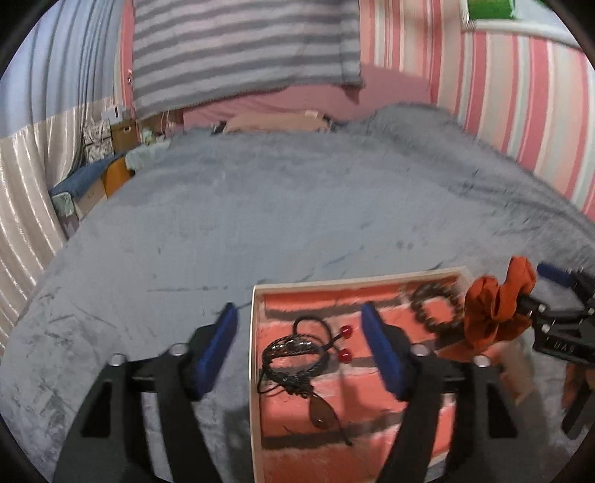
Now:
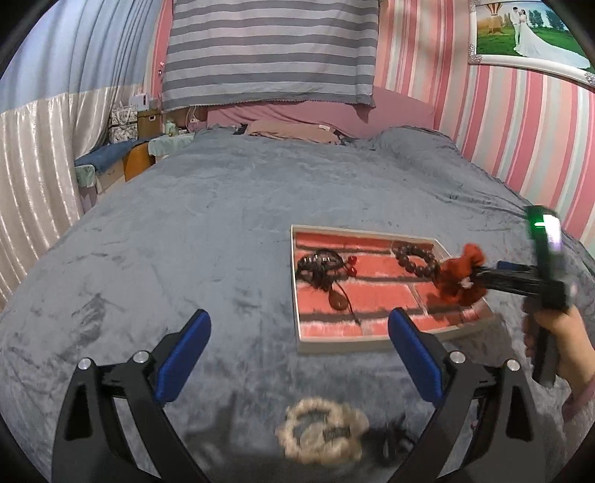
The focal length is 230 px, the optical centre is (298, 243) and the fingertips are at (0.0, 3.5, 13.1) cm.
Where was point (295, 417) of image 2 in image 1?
out of view
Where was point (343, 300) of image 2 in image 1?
[329, 413]
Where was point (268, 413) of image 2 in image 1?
out of view
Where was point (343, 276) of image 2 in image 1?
[333, 363]
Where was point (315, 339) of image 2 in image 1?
out of view
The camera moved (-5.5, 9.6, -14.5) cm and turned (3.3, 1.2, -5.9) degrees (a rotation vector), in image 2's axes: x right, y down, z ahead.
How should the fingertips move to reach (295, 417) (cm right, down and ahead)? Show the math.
Same point in image 1: out of view, so can't triangulate
Estimated depth ≈ 16.2 cm
Right of the camera ≈ -0.2 cm
Down from the camera ≈ 15.5 cm
Offset = (right, down, depth) - fingertips = (-0.2, 15.5, 16.2) - (0.0, 3.5, 13.1) = (-0.2, 12.0, 3.1) cm
Between the fingers? no
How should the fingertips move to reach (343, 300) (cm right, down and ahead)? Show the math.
Same point in image 1: (329, 413)
Lens distortion: too large to triangulate
Estimated depth ≈ 30.6 cm
Right of the camera ≈ 6.3 cm
Down from the camera ≈ 7.8 cm
Offset = (right, down, depth) - fingertips = (6.3, 7.8, 30.6) - (0.0, 3.5, 13.1) = (6.3, 4.3, 17.5) cm
Between the fingers? no
